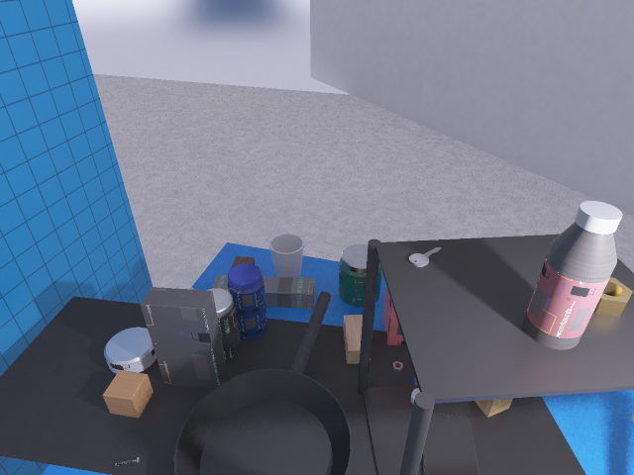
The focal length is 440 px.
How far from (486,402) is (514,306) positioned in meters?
0.279

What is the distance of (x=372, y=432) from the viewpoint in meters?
0.650

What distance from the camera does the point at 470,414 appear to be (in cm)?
67.5

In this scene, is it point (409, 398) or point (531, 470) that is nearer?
point (531, 470)

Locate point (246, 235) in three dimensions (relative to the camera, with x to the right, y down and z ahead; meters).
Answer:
(-0.428, -0.015, 2.660)

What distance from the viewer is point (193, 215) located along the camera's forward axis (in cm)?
285.2

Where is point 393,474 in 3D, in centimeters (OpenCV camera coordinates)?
(10.5, 32.4, 60.0)

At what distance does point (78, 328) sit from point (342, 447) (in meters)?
0.551

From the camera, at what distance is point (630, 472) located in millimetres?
608

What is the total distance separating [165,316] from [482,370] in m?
0.441

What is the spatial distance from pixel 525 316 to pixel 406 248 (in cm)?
15.8

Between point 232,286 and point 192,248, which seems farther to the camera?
point 192,248

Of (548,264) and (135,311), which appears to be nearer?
(548,264)

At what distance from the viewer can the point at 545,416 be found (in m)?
0.672

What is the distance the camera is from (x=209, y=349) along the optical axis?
66.9 centimetres

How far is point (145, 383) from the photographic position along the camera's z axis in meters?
0.686

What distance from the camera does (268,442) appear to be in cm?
64.0
